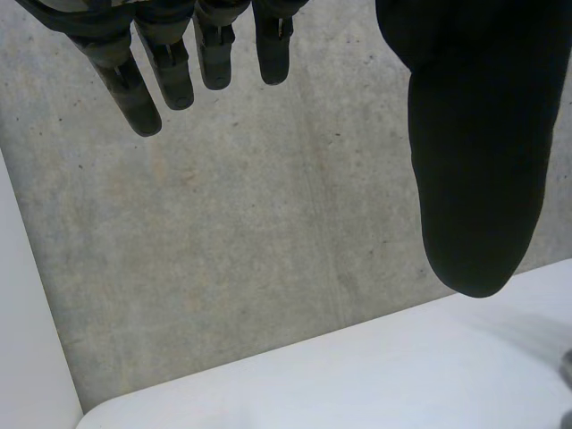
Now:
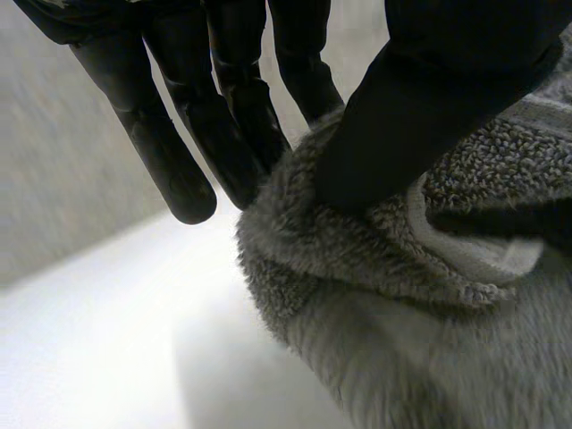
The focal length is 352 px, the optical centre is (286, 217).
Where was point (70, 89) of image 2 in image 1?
[237, 251]
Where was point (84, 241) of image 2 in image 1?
[216, 360]
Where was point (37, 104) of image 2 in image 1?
[214, 258]
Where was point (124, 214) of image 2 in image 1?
[249, 344]
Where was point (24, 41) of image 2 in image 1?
[219, 219]
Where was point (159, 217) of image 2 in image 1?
[274, 353]
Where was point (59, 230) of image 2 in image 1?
[202, 348]
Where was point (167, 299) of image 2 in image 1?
out of view
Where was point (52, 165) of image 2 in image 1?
[211, 301]
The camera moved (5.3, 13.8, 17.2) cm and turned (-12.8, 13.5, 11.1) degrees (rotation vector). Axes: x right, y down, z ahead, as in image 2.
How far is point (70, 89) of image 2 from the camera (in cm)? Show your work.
Match in image 1: (237, 251)
Lens distortion: small
Corrected for the turn = (237, 251) rotated by (12.8, -13.5, -11.1) degrees = (148, 190)
Shift in y = 190 - 89 = 101 px
Pixels from centre = 190 - 217 = -27 px
Depth = (focal length · move down - pixels from centre · move ahead) / shift = (352 · 13.8 - (-27) · 17.2) / 101 = (4857.6 - (-464.4)) / 101 = 5322 / 101 = 52.7 cm
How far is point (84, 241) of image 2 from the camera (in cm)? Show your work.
Match in image 1: (216, 360)
Lens distortion: small
Corrected for the turn = (216, 360) rotated by (12.8, -13.5, -11.1) degrees = (155, 300)
Shift in x = 155 - 84 = 71 px
Pixels from centre = 155 - 286 = -131 px
Depth = (focal length · move right - pixels from centre · move ahead) / shift = (352 · 5.3 - (-131) · 17.2) / 71 = (1865.6 - (-2253.2)) / 71 = 4118.8 / 71 = 58.0 cm
